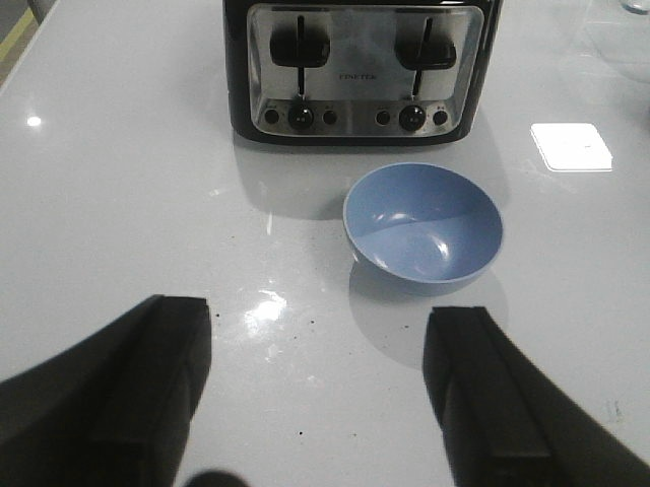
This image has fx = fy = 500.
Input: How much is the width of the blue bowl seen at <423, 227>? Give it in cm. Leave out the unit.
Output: 13.0
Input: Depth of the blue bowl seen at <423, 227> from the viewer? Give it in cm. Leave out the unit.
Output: 47.4
